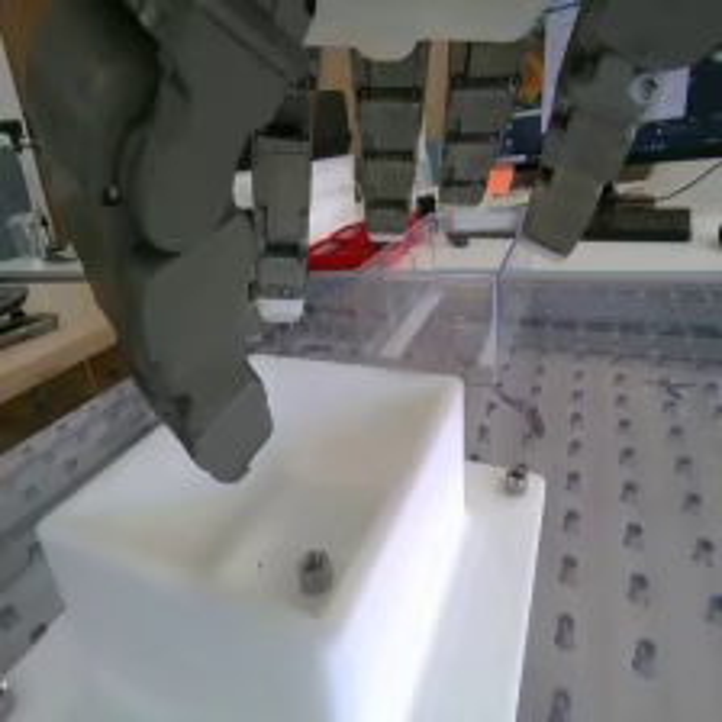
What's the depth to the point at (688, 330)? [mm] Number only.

329

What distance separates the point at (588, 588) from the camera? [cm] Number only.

16.8

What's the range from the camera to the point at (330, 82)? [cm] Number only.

292.9

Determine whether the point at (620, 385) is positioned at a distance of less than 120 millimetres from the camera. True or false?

False

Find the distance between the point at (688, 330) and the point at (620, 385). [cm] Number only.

9.8

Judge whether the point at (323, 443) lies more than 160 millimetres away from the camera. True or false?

True

